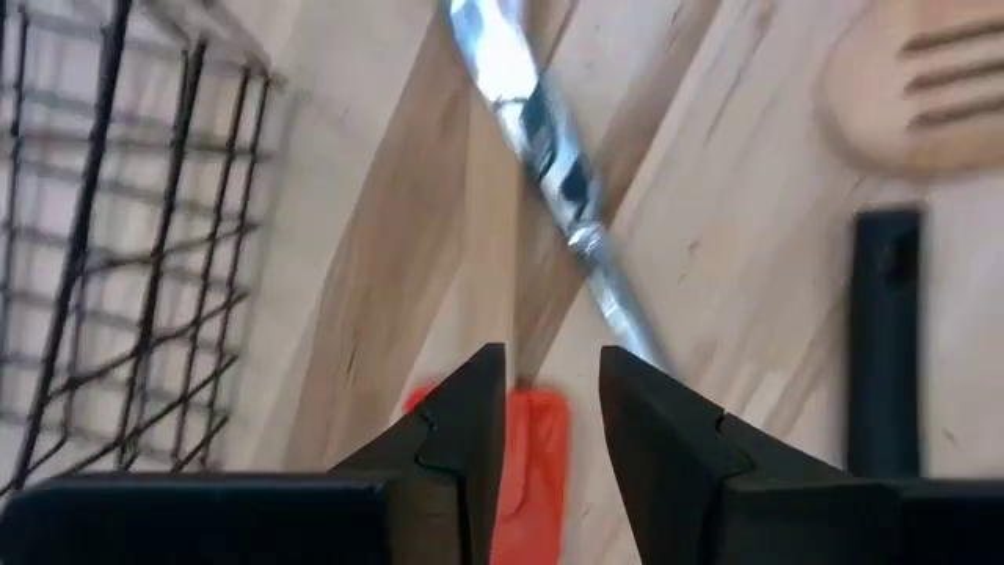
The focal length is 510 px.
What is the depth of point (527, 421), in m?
0.195
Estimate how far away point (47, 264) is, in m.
0.197
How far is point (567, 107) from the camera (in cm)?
18.3
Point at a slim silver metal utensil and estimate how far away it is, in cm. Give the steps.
Position in the image: (510, 80)
Edges: (542, 195), (590, 169)
Span in the image = sqrt((590 - 542)**2 + (195 - 169)**2) = 55 px
Physical span ~ 1.9 cm
Distance = focal length * physical span / span in the image = 510 * 1.9 / 55 = 17.6 cm
